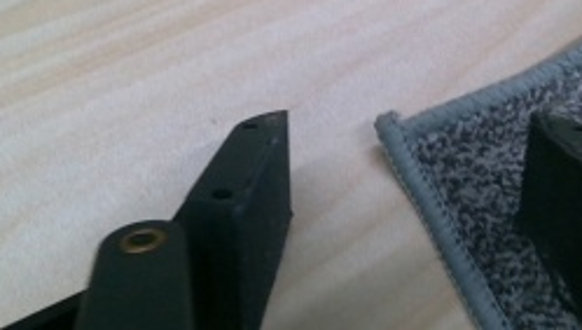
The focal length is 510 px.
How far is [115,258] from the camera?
0.222 ft

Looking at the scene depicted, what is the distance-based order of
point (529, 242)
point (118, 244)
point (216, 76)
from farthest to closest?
1. point (216, 76)
2. point (529, 242)
3. point (118, 244)

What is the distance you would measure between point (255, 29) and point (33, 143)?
56 mm

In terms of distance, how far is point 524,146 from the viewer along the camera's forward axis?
0.335ft

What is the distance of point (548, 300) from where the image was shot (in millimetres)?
102

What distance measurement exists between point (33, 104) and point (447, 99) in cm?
9.6

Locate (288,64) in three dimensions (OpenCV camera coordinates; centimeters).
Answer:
(0.0, -2.5, 12.4)

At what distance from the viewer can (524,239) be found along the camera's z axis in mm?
103

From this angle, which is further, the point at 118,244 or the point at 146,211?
the point at 146,211

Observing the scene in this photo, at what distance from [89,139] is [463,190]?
85mm

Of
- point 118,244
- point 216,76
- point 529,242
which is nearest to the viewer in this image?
point 118,244

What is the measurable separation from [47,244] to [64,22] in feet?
0.179

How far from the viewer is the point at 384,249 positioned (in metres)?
0.109

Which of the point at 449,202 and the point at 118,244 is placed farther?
the point at 449,202

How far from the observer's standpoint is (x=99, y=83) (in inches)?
4.92

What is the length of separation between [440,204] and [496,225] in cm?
1.3

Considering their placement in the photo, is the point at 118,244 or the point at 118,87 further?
the point at 118,87

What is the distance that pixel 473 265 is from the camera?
0.346 ft

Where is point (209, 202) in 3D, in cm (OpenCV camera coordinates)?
(-1.1, 0.5, 7.1)

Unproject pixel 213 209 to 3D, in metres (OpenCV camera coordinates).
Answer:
(-0.010, 0.006, 0.070)

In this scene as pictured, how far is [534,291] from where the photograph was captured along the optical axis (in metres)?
0.103

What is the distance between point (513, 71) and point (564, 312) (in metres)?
0.058

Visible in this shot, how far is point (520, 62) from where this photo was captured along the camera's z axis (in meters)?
0.121
